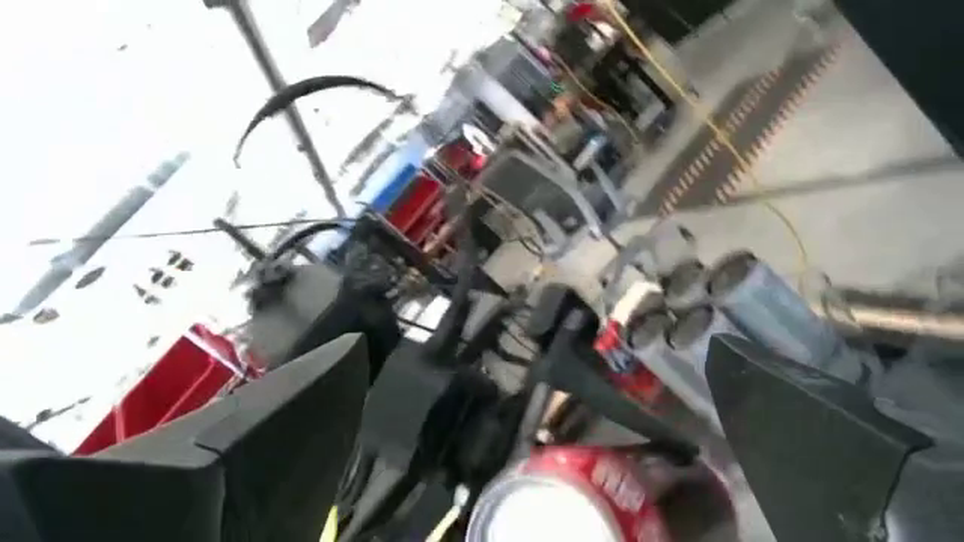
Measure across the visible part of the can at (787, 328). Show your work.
True size ≈ 13.3 cm
Endpoints: (716, 263), (827, 365)
Size in the image = sqrt((827 - 716)^2 + (365 - 263)^2) = 151 px
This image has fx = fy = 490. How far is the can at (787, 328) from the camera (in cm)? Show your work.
Distance from the camera = focal length * true size / size in the image = 490 * 13.3 / 151 = 43.2 cm
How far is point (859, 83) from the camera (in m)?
2.650
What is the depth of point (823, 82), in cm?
300.1
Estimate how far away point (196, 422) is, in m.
0.066
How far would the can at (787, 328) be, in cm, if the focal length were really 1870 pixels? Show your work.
Distance from the camera = focal length * true size / size in the image = 1870 * 13.3 / 151 = 164.7 cm
